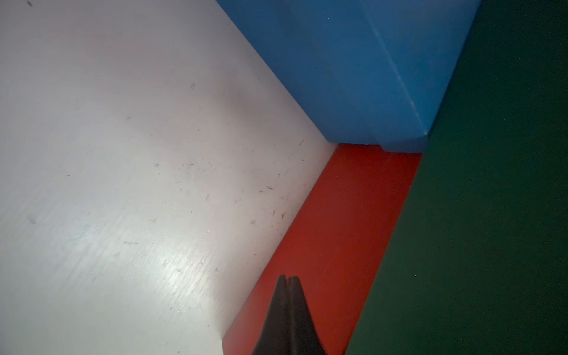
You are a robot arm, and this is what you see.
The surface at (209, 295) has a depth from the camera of 0.20 meters.
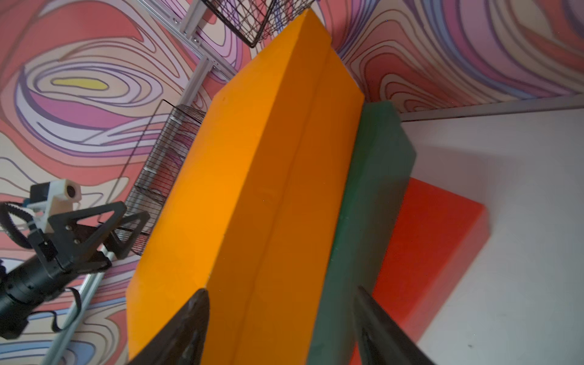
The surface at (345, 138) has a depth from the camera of 0.24 meters.
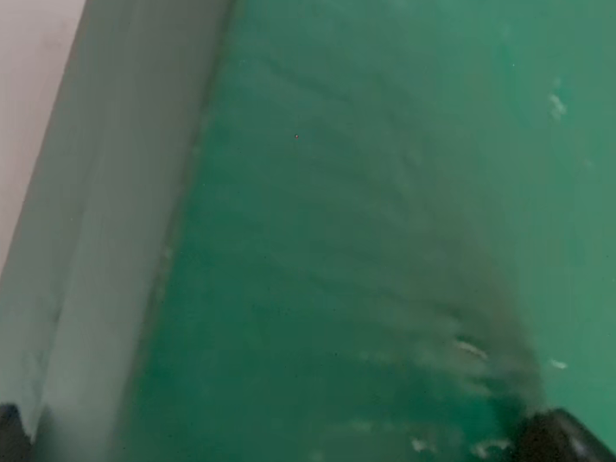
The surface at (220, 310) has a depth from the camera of 0.07 meters.
